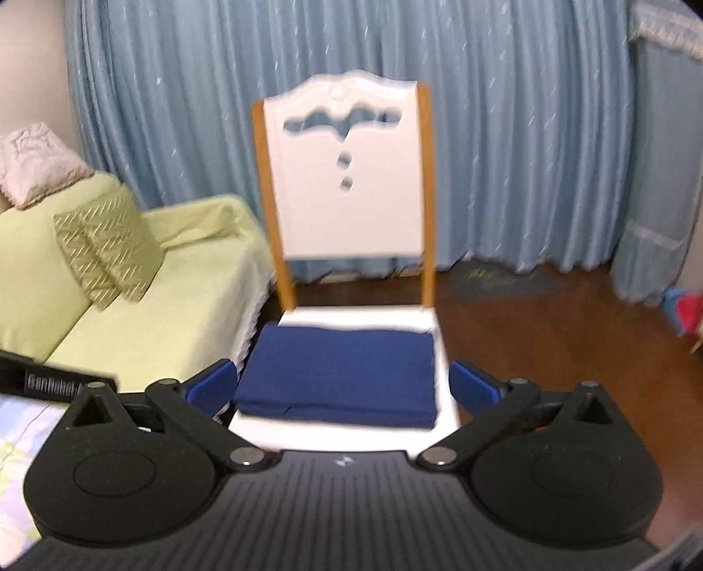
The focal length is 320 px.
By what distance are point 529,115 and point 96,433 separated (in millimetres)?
1572

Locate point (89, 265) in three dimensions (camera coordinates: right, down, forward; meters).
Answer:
(-0.843, -0.060, 0.851)

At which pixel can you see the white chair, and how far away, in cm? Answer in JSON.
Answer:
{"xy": [351, 432], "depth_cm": 49.4}

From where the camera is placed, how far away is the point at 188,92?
1096 millimetres

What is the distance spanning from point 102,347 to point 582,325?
5.876ft

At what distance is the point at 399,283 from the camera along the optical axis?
1583 mm

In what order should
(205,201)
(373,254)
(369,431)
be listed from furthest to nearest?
(205,201) > (373,254) > (369,431)

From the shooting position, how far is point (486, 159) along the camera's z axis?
4.393 feet

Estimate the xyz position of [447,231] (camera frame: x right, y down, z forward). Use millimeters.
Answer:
(501, -252, 1500)

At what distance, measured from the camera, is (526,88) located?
106.5 cm

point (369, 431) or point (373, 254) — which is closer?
point (369, 431)

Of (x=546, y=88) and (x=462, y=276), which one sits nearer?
(x=546, y=88)

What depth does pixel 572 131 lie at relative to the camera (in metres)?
1.149

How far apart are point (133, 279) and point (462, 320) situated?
1261 millimetres

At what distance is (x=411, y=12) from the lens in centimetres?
94.5

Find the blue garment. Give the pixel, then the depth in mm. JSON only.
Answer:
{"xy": [340, 377], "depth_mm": 528}

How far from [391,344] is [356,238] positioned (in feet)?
0.834

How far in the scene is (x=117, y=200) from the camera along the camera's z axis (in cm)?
94.0

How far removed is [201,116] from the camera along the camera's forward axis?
1.163 metres
